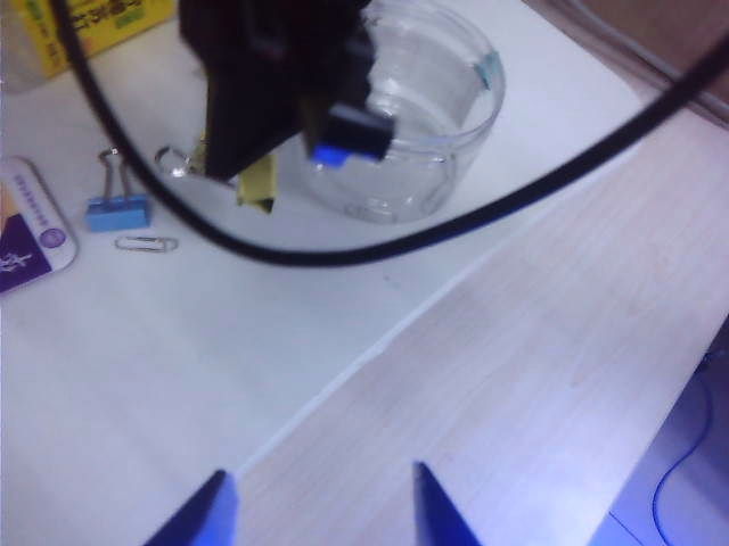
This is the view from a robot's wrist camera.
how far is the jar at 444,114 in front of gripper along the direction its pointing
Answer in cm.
Roughly 27.7 cm ahead of the tips.
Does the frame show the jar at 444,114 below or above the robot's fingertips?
The jar at 444,114 appears above the robot's fingertips in the frame.
